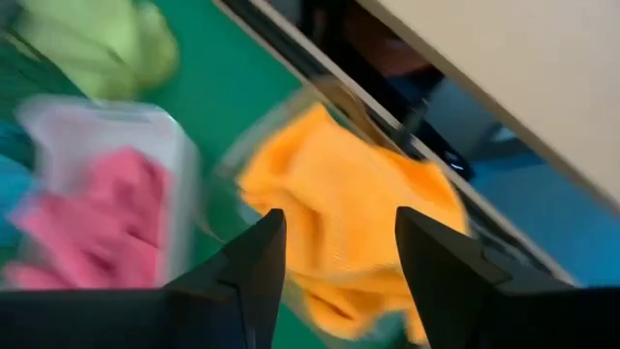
In the wrist camera image, pointing straight at the pink microfiber towel at (95,232) requires the gripper to move down.
Relative to the jaws, the side-to-side position of the pink microfiber towel at (95,232) is 20 cm left.
To reach the orange towel at (339,182), the hand has to go right.
Along the tool axis, the pink microfiber towel at (95,232) sits beyond the tool tip by 15 cm.
In the gripper's forward direction, the gap from the tips to the orange towel at (339,182) measures 15 cm.
